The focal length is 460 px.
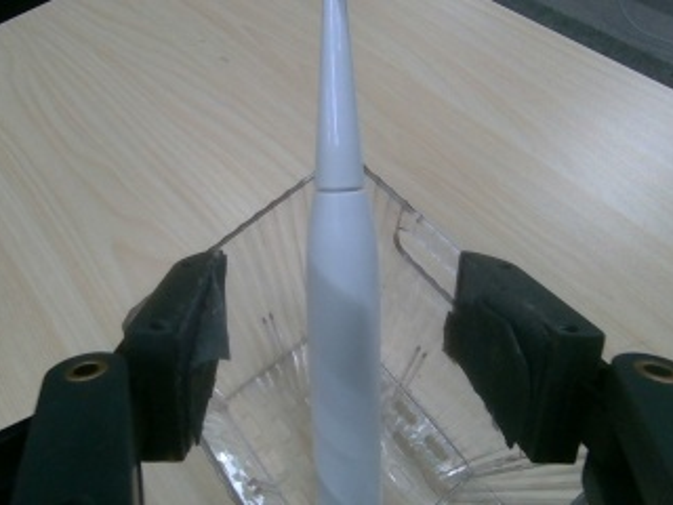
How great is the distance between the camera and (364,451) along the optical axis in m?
0.143

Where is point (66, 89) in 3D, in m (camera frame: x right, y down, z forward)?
(-0.210, -0.127, 0.337)

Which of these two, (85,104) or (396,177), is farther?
(85,104)

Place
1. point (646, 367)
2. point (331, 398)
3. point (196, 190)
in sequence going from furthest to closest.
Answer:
point (196, 190) → point (331, 398) → point (646, 367)

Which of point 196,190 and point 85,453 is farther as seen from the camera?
point 196,190

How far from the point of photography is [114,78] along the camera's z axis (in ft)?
1.122

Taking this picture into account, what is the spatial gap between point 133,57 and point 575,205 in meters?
0.339

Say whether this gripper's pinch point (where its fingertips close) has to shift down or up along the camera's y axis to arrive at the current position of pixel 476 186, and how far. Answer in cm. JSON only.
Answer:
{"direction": "up", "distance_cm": 4.7}

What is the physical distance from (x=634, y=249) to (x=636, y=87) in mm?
137

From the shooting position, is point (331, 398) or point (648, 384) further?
point (331, 398)

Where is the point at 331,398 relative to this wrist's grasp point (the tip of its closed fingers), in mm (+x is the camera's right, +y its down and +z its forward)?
(-1, 36, 22)

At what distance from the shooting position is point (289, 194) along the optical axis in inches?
5.72

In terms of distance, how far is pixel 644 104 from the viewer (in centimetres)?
32.5

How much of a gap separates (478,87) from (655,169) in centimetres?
12.1

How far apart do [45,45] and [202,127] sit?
18.2cm

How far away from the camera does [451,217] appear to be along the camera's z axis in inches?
10.95

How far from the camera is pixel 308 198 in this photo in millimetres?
150

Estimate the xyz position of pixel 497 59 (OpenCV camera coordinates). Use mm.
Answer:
(118, -143, 348)

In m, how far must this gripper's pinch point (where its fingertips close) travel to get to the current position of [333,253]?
0.018

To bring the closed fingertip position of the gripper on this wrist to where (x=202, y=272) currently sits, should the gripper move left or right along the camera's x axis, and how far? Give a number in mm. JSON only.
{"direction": "left", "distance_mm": 25}

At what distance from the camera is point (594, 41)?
142.1 cm

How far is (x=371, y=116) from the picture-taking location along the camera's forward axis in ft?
1.050

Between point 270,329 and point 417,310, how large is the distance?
0.067 metres

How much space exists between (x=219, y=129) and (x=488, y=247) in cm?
19.3

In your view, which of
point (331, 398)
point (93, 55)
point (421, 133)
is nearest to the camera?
point (331, 398)

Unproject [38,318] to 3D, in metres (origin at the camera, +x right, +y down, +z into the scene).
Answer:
(-0.167, 0.037, 0.243)

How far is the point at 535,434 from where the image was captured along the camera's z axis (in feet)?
0.254
